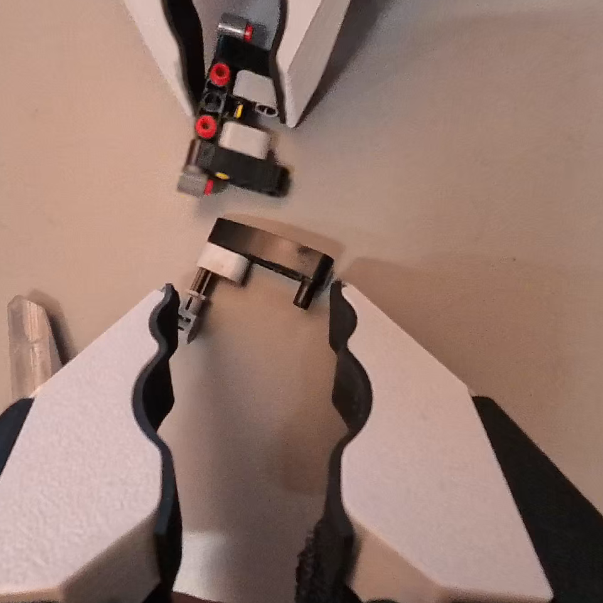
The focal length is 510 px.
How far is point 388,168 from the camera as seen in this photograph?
16.2 centimetres

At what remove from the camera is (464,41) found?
0.166 meters

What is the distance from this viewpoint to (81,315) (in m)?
0.161

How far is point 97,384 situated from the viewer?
0.091 metres

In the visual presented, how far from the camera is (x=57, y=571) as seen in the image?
58 mm

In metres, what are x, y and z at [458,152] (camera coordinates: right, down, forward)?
(0.045, -0.044, 0.161)

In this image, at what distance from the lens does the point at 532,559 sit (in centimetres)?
6.6

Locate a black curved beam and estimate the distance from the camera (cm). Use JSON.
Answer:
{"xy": [278, 245], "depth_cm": 14.7}

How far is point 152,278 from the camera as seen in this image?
6.35 inches

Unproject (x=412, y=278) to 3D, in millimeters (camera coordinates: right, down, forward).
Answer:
(32, -6, 156)

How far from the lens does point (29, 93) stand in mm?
173
